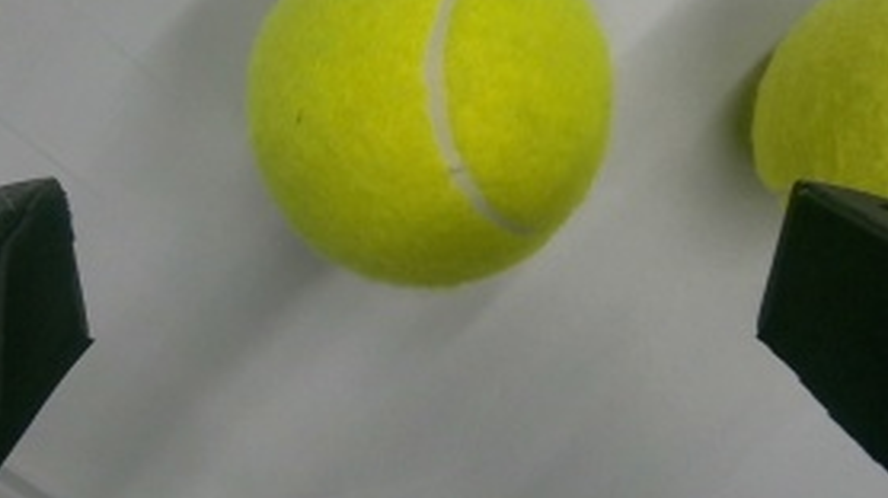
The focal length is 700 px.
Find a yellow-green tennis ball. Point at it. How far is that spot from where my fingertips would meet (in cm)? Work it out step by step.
Where the fingertips would meet: pixel (423, 216), depth ≈ 10.8 cm
Yellow-green tennis ball: pixel (432, 87), depth ≈ 10.0 cm
Forward = object depth - fingertip depth = 10.0 - 10.8 = -0.8 cm
Right of the fingertips ≈ 0.1 cm
Down from the fingertips ≈ -1.8 cm
Total distance = √(forward² + right² + down²) = √((-0.8)² + 0.1² + (-1.8)²) = 2.0 cm
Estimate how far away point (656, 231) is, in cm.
17.9
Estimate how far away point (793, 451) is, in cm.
20.0
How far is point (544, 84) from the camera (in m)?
0.104
